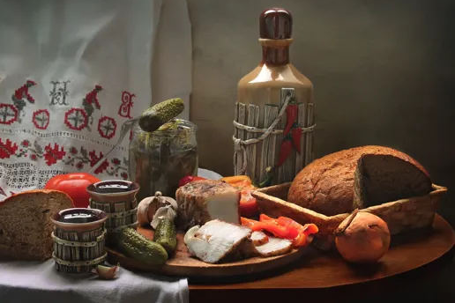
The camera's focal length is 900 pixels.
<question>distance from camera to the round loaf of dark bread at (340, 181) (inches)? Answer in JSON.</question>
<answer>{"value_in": 51.0}</answer>
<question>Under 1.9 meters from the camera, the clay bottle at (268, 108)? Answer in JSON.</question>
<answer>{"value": true}</answer>
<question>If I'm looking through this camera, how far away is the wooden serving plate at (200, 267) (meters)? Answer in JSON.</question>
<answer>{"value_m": 1.184}</answer>
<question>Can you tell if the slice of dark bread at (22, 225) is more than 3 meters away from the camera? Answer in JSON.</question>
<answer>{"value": false}</answer>
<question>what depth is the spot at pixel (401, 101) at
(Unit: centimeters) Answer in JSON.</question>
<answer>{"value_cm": 162.1}</answer>
